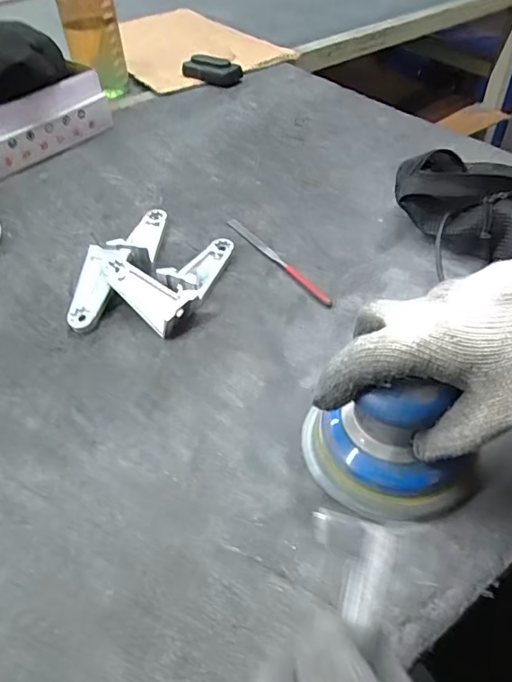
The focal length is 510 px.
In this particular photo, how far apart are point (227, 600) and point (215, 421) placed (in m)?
0.129

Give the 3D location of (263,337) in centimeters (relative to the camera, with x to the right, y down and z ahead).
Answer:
(0.7, -0.3, 46.0)

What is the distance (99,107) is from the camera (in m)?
0.720

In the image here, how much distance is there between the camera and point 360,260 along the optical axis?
0.535 m

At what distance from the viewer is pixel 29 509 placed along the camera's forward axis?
0.353m

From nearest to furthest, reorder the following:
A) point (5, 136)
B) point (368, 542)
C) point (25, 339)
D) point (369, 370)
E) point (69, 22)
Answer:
point (369, 370), point (368, 542), point (25, 339), point (5, 136), point (69, 22)

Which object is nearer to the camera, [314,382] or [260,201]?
[314,382]

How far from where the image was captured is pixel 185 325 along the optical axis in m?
0.477

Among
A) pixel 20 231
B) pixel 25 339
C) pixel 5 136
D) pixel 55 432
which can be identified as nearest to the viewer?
pixel 55 432

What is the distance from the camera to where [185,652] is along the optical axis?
0.292m

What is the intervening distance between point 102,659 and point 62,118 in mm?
654

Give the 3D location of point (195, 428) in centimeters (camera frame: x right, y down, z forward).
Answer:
(-4.7, 6.7, 39.6)

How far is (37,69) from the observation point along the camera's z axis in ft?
2.070

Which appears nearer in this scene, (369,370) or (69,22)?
(369,370)

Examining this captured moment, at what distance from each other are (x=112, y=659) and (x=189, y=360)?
22.2cm

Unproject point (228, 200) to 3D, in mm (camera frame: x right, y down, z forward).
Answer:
(-34, -172, 619)

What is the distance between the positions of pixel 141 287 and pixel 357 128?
17.24 inches

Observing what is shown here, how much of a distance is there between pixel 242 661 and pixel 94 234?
454mm

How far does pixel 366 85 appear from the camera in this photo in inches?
56.39

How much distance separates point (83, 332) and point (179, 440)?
0.156 metres

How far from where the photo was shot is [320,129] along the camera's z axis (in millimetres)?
737

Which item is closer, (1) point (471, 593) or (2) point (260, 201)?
(1) point (471, 593)

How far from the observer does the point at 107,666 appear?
0.285m
